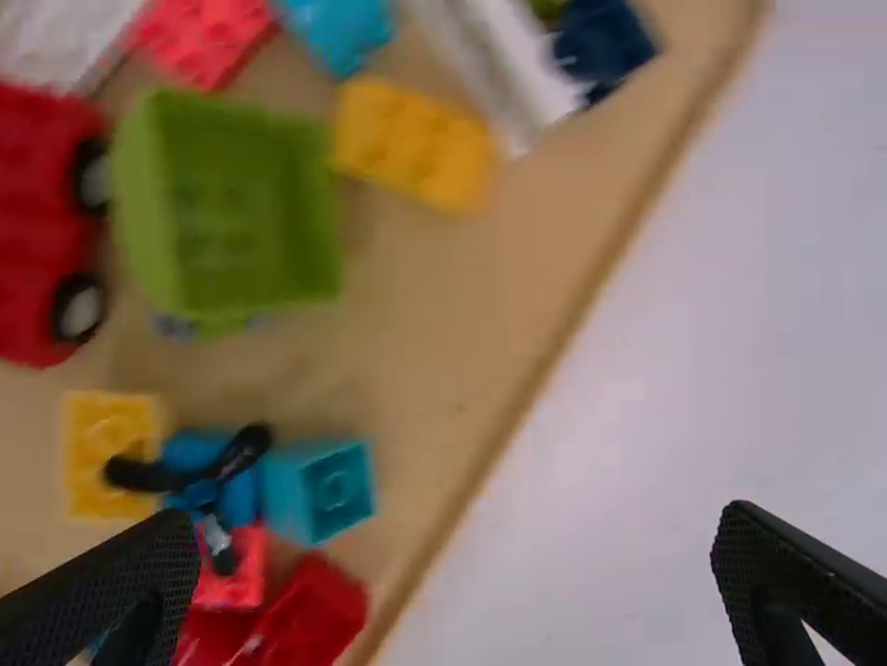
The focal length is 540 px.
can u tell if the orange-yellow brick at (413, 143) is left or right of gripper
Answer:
For the orange-yellow brick at (413, 143), it's left.
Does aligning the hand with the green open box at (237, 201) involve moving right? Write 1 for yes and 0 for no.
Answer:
0
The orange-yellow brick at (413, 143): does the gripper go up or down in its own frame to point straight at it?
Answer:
Move the gripper up.
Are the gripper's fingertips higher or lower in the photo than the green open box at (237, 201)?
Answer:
In the photo, the gripper's fingertips appear lower than the green open box at (237, 201).
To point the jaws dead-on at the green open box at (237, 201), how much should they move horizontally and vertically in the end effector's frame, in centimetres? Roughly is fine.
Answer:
The gripper should go 7 centimetres left and 4 centimetres up.
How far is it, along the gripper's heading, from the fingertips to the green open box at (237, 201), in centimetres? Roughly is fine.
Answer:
Around 10 centimetres forward.
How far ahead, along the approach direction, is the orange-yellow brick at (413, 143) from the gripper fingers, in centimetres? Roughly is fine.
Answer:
13 centimetres more.
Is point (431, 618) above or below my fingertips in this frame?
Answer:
Point (431, 618) appears below the fingertips in the frame.
